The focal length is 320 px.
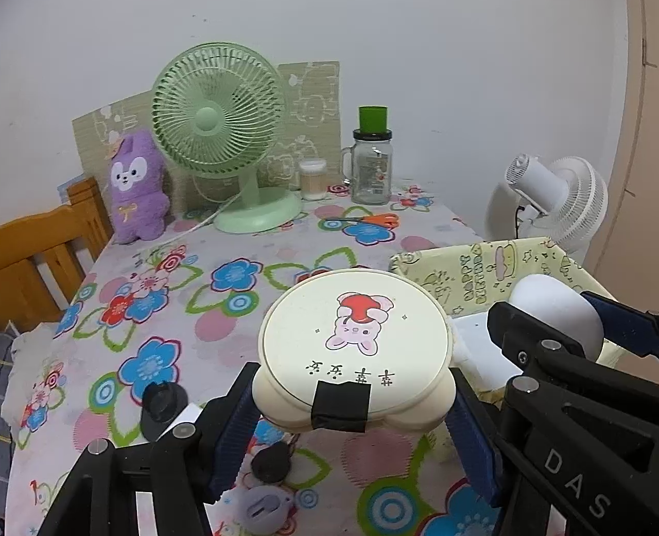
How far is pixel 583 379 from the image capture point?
0.060m

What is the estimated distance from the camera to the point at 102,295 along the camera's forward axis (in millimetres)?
420

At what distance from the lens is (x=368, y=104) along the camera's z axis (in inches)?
24.60

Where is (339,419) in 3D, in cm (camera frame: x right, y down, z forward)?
(0.2, 4.6, 8.8)

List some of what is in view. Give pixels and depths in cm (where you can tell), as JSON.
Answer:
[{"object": "green fan", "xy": [219, 128], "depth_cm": 39.6}, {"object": "glass jar", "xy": [371, 166]}, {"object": "purple plush", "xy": [136, 184], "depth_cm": 51.2}, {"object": "cream round case", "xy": [355, 354], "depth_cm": 10.7}, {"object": "wooden chair", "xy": [13, 262]}]

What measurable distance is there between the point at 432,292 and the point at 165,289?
365 mm

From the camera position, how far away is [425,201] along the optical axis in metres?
0.609

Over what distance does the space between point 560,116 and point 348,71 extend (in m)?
0.671

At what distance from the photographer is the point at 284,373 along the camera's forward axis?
10.3cm

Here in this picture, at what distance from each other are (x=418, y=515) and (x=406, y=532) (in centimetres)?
1.6

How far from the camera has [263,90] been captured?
382 mm

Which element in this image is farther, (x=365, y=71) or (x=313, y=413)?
(x=365, y=71)

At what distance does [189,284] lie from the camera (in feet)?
1.395

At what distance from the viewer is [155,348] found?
0.327 metres

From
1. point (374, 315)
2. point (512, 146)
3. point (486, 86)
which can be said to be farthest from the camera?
point (512, 146)

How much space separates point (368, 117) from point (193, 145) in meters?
0.300

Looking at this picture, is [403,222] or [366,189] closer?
[403,222]

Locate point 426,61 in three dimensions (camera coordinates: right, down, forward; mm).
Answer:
(209, -472, 581)
